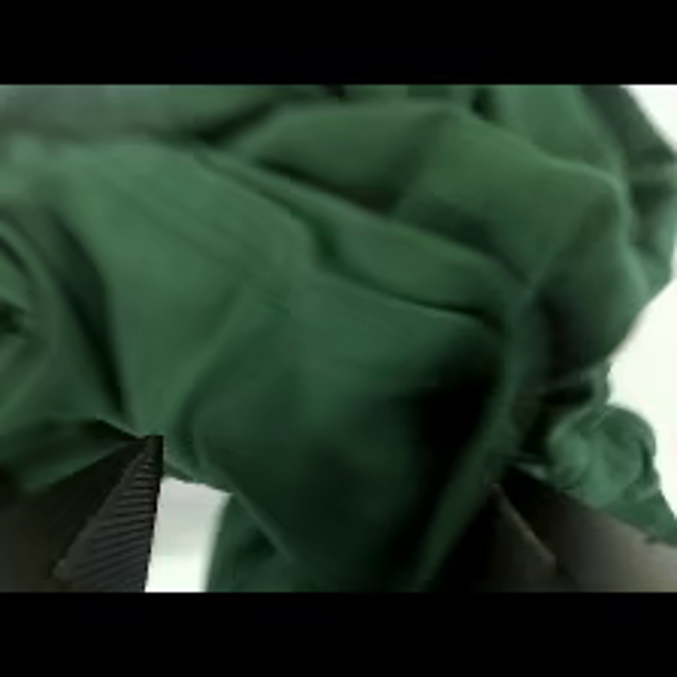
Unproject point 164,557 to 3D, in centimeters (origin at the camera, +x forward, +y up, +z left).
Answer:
(24.0, -6.9, 5.0)

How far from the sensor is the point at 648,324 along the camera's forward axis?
243mm

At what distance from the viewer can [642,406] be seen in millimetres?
239

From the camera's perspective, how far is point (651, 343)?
24.2cm

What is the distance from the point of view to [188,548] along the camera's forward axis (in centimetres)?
24.0

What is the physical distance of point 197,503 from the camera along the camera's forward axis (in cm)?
24.1

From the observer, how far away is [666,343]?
0.24 metres

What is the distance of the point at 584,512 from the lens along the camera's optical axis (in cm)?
8.8

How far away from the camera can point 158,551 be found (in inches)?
9.44

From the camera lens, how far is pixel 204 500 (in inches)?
9.51
